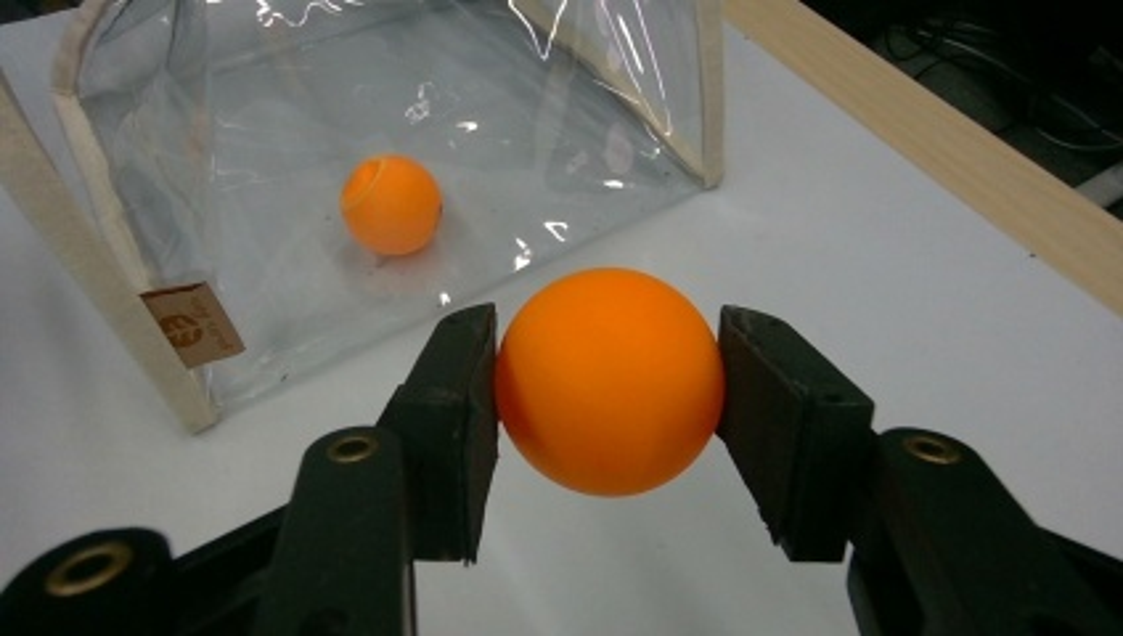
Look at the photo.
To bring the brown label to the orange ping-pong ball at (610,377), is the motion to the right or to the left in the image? right
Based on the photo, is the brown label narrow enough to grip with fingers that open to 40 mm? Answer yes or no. yes
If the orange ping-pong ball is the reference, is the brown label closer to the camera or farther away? farther
